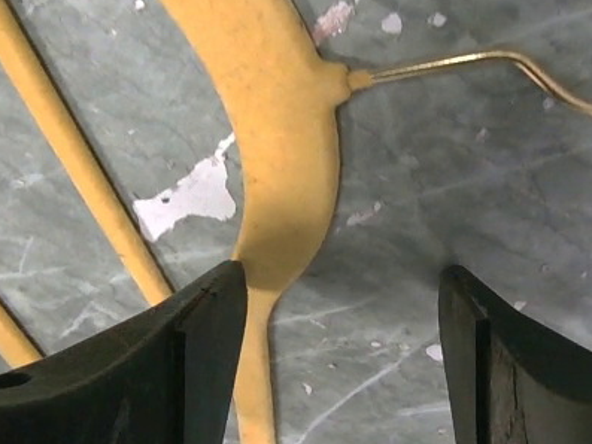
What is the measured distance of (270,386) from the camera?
193 millimetres

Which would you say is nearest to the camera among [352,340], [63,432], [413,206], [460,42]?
[63,432]

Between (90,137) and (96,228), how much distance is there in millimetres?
30

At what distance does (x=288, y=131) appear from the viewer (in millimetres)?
129

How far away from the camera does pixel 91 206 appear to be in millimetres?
159

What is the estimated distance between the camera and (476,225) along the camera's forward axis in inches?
5.39

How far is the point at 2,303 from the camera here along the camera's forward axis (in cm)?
19.8

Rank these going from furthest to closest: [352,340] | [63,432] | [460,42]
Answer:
[352,340]
[460,42]
[63,432]

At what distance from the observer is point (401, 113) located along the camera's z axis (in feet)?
0.41

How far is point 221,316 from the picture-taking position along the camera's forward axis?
0.13m

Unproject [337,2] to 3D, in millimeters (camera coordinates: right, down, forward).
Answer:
(8, -43, 113)

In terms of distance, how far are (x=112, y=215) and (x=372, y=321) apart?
2.96 inches

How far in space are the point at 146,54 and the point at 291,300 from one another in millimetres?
76

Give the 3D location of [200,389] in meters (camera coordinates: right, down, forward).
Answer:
(-0.018, 0.031, 0.114)

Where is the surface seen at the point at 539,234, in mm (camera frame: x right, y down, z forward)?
(58, 3, 134)

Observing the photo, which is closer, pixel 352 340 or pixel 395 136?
pixel 395 136

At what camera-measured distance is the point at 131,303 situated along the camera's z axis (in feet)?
0.60

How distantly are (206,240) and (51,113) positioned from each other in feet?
0.16

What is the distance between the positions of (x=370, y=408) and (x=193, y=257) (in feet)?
0.25

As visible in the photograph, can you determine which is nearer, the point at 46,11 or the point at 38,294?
the point at 46,11

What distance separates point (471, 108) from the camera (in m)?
0.12

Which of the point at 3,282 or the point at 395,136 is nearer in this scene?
the point at 395,136

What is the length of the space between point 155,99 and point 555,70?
0.285ft
